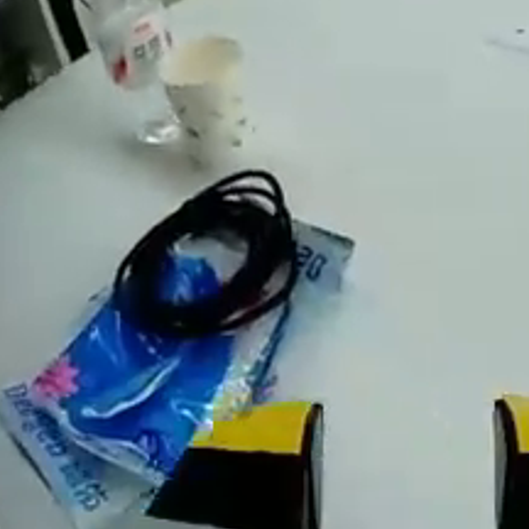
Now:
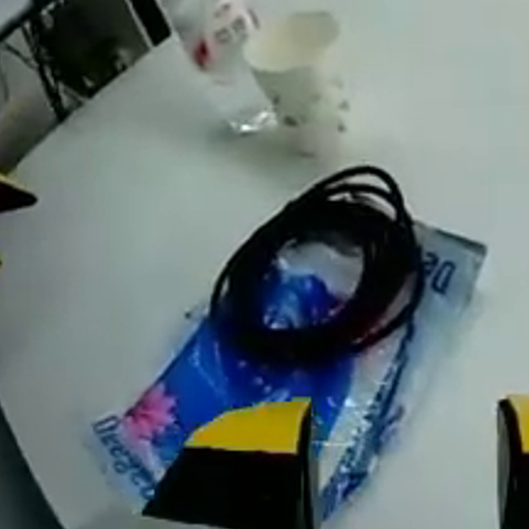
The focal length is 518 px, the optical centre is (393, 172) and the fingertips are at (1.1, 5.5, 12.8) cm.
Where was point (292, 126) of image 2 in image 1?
[193, 137]
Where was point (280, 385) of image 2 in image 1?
[170, 354]
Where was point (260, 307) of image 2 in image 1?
[157, 289]
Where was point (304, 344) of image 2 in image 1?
[193, 318]
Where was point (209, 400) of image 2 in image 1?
[110, 370]
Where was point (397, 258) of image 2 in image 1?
[275, 248]
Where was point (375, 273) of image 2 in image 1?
[256, 260]
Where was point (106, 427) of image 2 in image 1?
[16, 393]
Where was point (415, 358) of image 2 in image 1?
[289, 335]
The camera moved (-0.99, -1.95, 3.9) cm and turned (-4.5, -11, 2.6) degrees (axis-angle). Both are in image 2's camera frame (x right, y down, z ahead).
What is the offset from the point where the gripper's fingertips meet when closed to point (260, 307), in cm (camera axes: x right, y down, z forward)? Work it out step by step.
Match in image 1: (157, 289)
Lens distortion: too large to triangulate
Estimated depth ~ 23.5 cm
Right of the camera ~ -6.3 cm
Down from the camera ~ 6.4 cm
From the fingertips = (right, down, depth) - fingertips = (-6.3, 6.4, 23.5) - (1.1, 5.5, 12.8) = (-7.4, 0.9, 10.7) cm
Between the fingers? no
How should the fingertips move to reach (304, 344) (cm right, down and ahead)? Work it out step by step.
Match in image 1: (193, 318)
Lens distortion: large, but it mostly cancels out here
Corrected for the turn = (193, 318) rotated by (4.5, 11, -2.6) degrees = (309, 275)
Parallax in y = 275 - 344 = -69 px
Pixels from centre = 275 - 172 = 103 px
Depth = (focal length * move down - pixels from centre * move ahead) / parallax = (518 * (-1.95) - 103 * 3.9) / (-69) = (-1010.1 - 401.7) / (-69) = -1411.8 / (-69) = 20.5 cm
Right of the camera ~ -3.7 cm
Down from the camera ~ 7.1 cm
From the fingertips = (right, down, depth) - fingertips = (-3.7, 7.1, 20.5) - (1.1, 5.5, 12.8) = (-4.8, 1.6, 7.7) cm
Between the fingers? no
